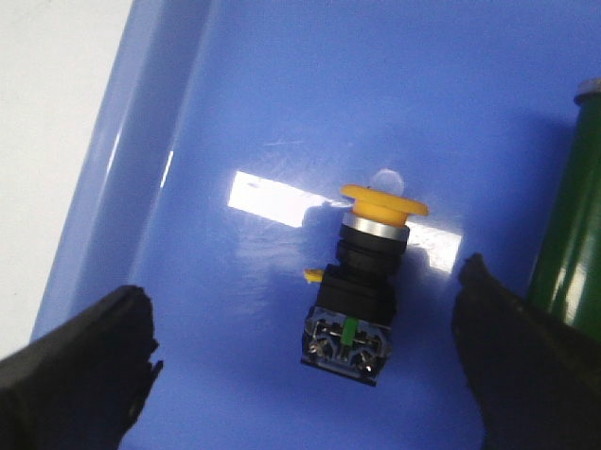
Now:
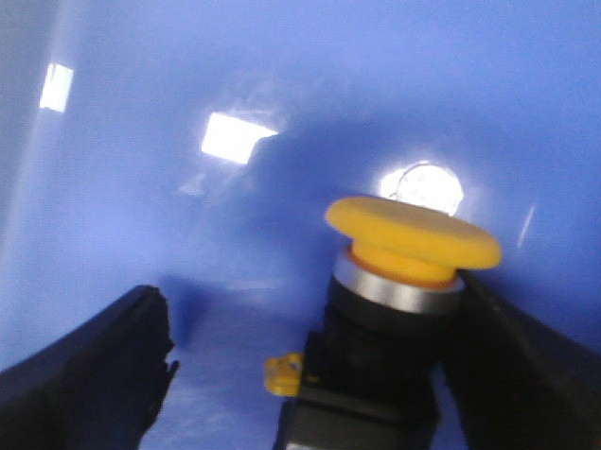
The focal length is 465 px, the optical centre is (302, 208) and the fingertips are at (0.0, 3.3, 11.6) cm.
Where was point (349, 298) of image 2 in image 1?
[351, 231]
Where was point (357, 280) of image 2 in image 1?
[355, 222]
